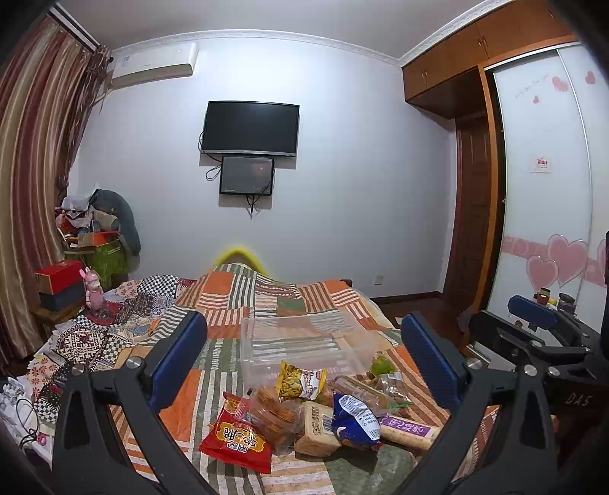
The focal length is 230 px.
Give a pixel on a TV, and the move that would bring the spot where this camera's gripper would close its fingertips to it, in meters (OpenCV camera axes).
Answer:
(249,128), offset (-0.417, -0.914, 1.420)

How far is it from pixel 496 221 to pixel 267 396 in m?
1.44

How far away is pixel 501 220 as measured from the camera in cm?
102.7

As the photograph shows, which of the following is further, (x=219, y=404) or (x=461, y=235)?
(x=461, y=235)

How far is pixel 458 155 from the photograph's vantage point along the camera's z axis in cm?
195.2

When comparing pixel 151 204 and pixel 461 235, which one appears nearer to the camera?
pixel 151 204

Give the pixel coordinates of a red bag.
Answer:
[238, 438]

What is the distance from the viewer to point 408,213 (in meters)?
2.05

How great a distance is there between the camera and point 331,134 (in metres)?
1.76

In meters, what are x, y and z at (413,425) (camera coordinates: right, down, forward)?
(0.150, 0.249, 0.226)

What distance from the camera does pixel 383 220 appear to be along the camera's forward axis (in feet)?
6.57

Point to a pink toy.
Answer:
(93,289)

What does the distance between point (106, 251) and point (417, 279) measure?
279.5cm

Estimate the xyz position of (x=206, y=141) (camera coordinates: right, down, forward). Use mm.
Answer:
(-740, -777, 1500)

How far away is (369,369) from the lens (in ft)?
1.36

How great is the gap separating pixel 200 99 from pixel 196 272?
1.41 metres

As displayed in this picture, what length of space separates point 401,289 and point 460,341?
2.859ft

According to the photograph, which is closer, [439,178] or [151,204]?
[151,204]

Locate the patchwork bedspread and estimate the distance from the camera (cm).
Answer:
[228,289], 91.0 cm

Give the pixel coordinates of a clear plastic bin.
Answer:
(305, 343)

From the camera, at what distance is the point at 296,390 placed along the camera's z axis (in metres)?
0.31

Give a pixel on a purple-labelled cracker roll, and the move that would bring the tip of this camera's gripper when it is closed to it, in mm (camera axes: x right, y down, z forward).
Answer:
(409, 430), offset (141, 215, 88)

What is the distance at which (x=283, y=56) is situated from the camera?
60.20 inches
